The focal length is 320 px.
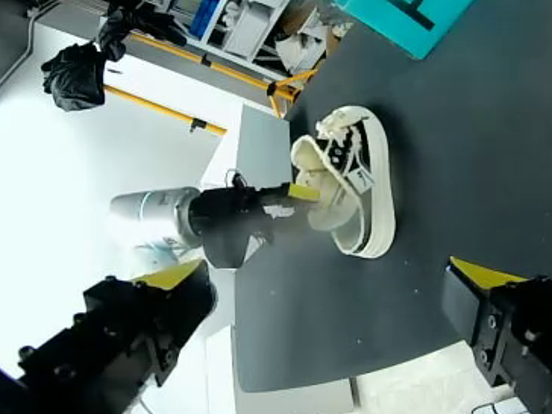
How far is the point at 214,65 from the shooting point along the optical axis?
2191 mm

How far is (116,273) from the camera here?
1.557 meters

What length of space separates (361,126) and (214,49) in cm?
231.5

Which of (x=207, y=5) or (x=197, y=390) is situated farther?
(x=207, y=5)

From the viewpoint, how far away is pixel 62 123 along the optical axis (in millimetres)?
1706

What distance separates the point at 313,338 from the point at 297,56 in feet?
8.183

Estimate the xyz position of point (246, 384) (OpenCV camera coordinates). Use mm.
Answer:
(-92, 456, 727)

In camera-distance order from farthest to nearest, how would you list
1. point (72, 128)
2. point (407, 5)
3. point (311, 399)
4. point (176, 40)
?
point (176, 40)
point (72, 128)
point (311, 399)
point (407, 5)

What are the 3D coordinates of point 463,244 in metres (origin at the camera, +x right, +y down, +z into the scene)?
(0.196, 0.048, 0.299)

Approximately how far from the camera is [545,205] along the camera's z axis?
216 millimetres

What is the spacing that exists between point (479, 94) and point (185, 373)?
1.668 metres

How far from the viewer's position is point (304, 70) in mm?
2574

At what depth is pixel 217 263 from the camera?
1.366ft

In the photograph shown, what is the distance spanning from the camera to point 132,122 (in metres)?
1.970

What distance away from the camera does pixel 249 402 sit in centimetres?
109.8

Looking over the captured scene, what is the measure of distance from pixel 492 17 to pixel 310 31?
2268 millimetres

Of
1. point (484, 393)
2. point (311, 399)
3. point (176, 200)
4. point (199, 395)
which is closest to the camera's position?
point (176, 200)

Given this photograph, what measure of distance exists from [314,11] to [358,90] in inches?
78.96

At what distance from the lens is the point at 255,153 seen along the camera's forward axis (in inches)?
28.38

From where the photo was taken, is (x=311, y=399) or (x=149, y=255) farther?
(x=311, y=399)

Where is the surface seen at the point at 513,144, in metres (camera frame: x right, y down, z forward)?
(0.242, -0.056, 0.258)

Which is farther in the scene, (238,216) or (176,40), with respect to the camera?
(176,40)

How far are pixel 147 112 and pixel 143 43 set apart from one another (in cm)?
66.8
